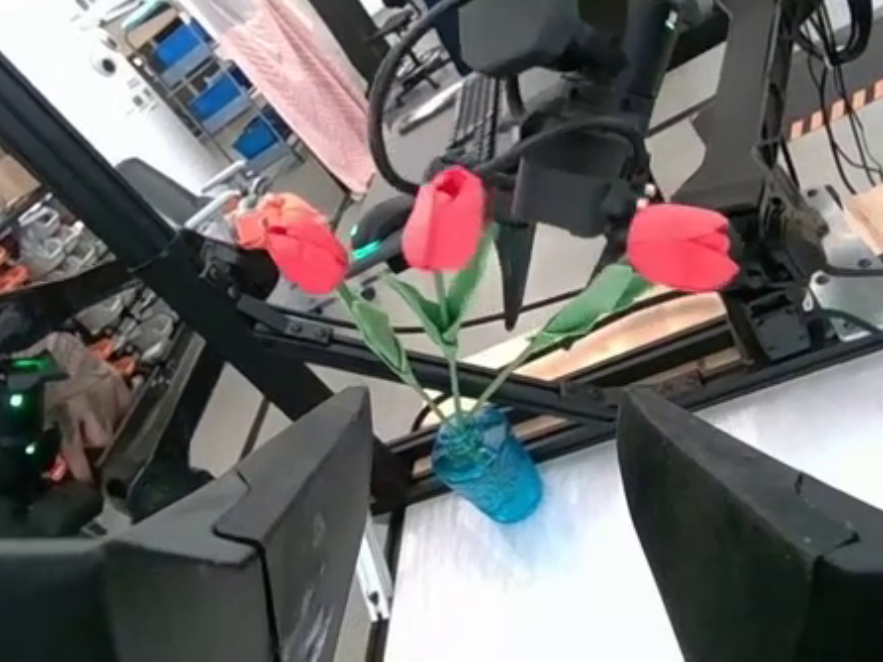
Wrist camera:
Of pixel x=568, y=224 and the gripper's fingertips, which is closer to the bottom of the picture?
The gripper's fingertips are nearer the bottom of the picture than pixel x=568, y=224.

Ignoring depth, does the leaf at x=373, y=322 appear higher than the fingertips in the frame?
Yes.

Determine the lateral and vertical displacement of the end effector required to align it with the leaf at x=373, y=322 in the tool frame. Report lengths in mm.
You'd move 48mm to the left and 85mm down.

